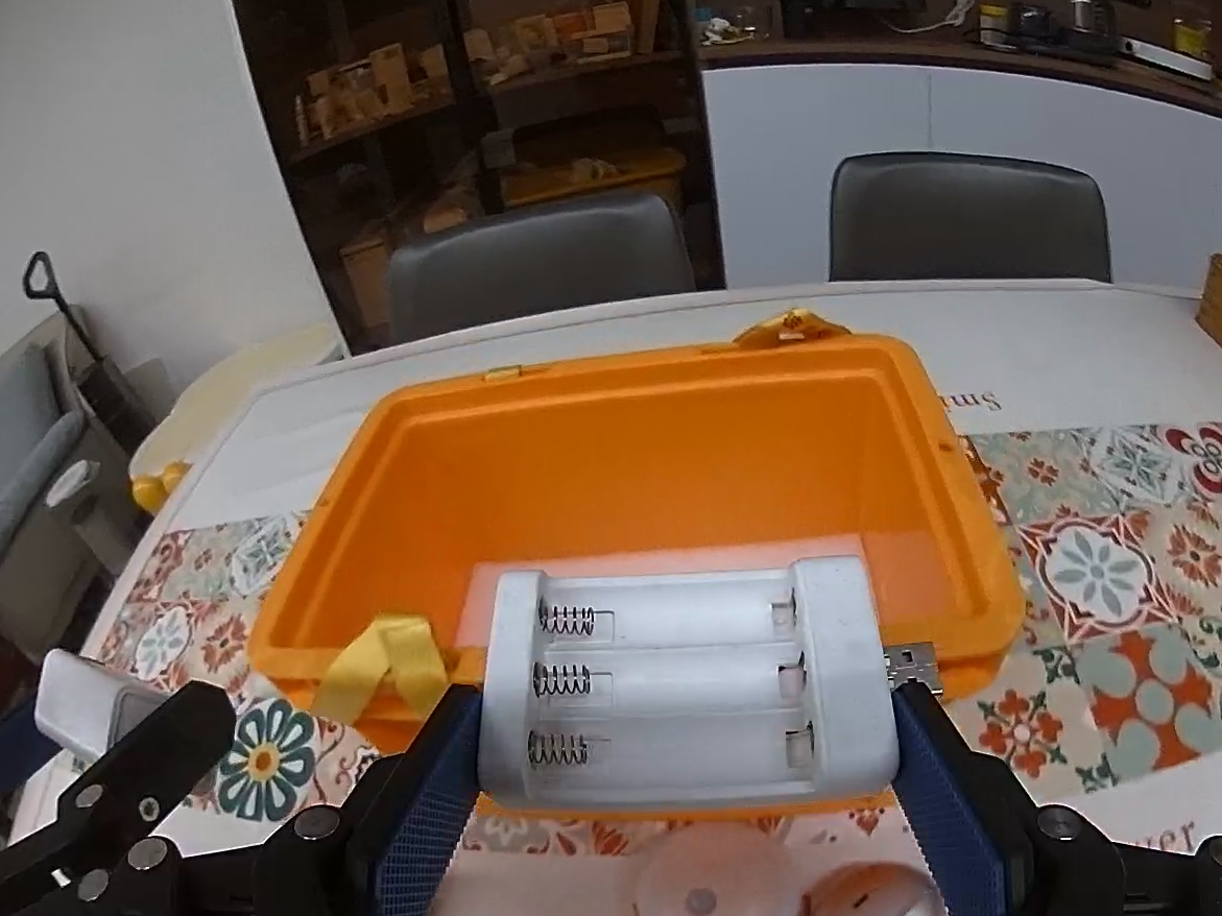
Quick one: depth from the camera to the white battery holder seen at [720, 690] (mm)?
The camera is 117mm from the white battery holder seen at [720, 690].
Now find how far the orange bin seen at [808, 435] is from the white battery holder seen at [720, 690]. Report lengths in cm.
It comes to 24.6cm.
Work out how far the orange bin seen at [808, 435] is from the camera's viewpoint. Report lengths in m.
0.342m.
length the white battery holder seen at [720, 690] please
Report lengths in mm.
72mm, roughly.
